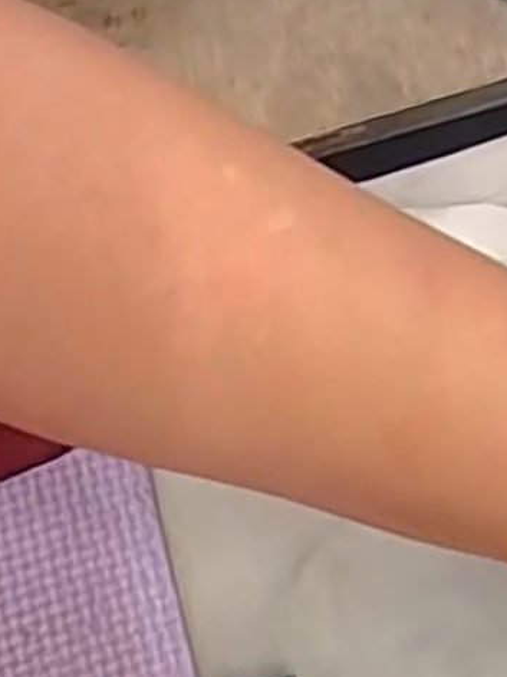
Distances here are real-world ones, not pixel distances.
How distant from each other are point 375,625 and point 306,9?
0.166 meters

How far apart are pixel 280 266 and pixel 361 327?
0.015 m

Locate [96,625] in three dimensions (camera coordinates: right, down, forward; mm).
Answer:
(-39, 71, 290)

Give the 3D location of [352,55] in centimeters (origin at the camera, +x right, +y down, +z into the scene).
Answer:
(2.7, -7.9, 29.4)

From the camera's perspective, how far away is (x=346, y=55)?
0.293 metres

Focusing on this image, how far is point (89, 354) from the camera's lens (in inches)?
6.75

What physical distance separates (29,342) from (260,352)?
0.039 m

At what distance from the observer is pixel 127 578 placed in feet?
0.958

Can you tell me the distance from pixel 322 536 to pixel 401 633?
1.19 inches

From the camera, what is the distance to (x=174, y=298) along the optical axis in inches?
6.47

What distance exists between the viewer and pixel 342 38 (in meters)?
0.295

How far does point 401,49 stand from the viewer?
29.3 centimetres

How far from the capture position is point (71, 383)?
178 millimetres

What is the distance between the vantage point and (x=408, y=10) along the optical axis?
29.6 centimetres

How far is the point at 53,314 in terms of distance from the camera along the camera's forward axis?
171 millimetres

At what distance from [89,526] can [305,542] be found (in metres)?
0.057

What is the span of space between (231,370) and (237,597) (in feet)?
0.443

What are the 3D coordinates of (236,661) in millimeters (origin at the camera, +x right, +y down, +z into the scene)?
(-3, 79, 282)
